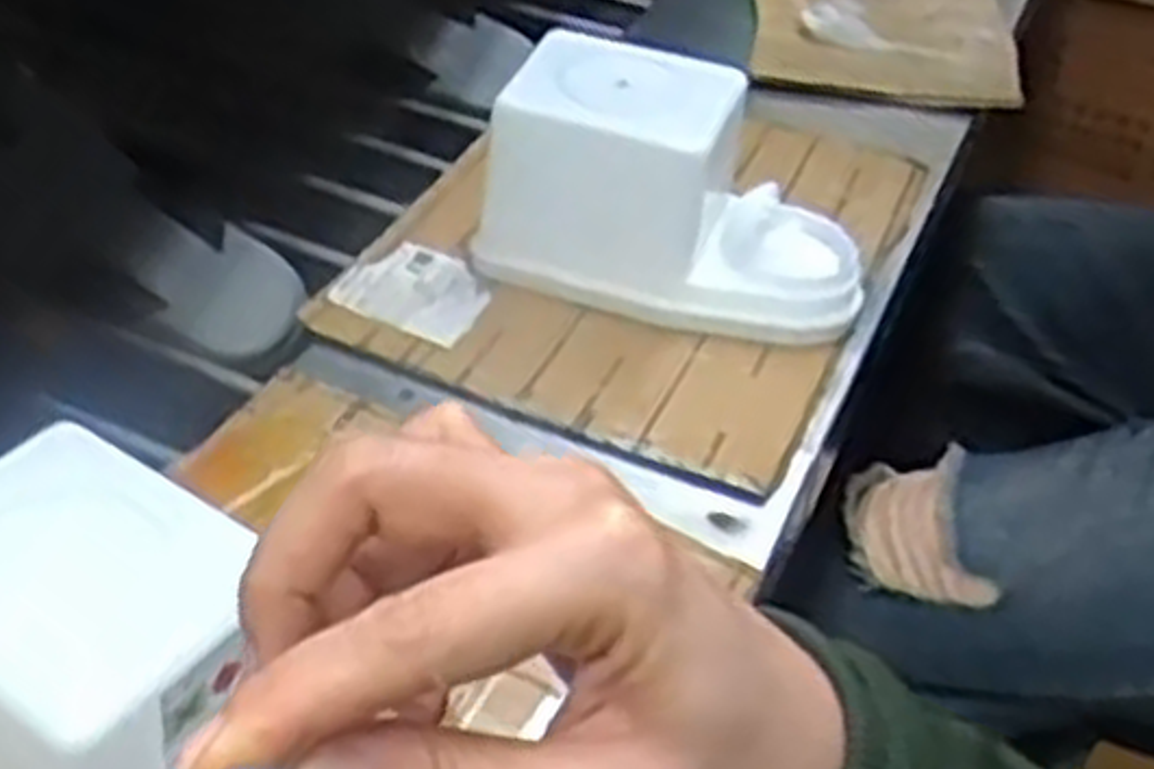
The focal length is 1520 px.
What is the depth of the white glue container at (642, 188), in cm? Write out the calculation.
Edges: (485, 165), (861, 255)
Physical span ≈ 19.7 cm
Apparent span = √((861 − 485)² + (255 − 165)²) = 387 px
Depth = focal length × physical span ÷ apparent span = 1520 × 19.7 ÷ 387 = 77.4 cm
